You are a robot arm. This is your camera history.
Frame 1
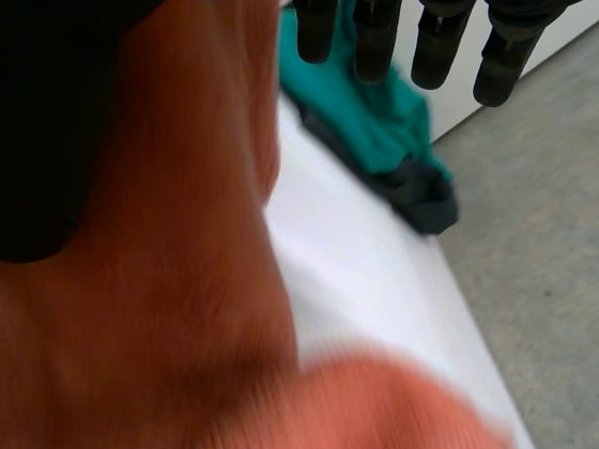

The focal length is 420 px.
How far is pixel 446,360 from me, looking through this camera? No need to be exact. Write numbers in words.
Forty-one centimetres.
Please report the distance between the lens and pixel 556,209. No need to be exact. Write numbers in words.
Fifty-nine centimetres.
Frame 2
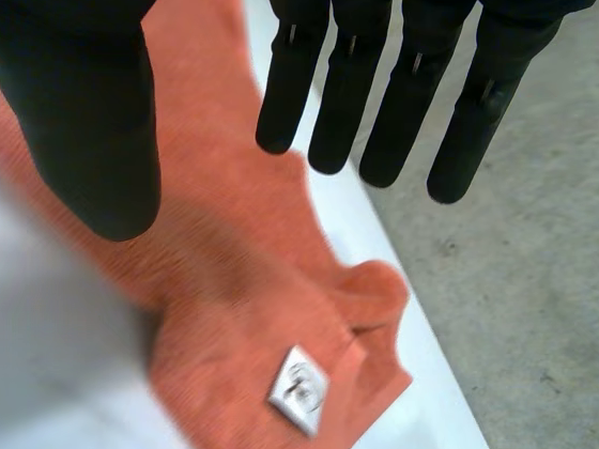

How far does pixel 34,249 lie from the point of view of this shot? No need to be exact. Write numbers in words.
Nineteen centimetres.
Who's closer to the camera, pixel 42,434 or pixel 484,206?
Pixel 42,434.
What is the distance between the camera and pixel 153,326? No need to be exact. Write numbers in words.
Twenty-one centimetres.
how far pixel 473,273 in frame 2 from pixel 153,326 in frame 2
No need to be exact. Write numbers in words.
Forty-seven centimetres.
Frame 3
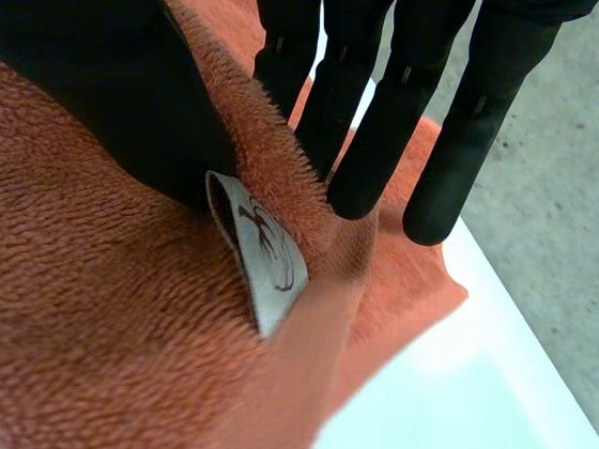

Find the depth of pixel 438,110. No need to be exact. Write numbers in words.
Forty-eight centimetres.
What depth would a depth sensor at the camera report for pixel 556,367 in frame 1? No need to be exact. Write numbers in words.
Fifty centimetres.
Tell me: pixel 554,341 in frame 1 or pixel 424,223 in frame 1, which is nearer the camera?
Pixel 554,341 in frame 1.
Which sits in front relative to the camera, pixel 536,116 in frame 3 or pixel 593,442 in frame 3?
Pixel 593,442 in frame 3.
